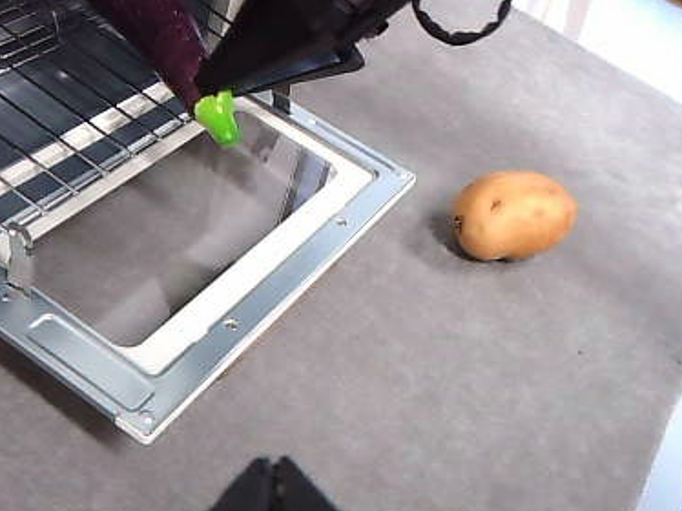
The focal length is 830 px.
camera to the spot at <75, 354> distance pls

392mm.

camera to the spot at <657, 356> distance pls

605mm.

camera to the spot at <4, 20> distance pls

584mm.

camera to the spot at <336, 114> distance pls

688mm.

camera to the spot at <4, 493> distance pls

379mm.

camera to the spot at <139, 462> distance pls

415mm.

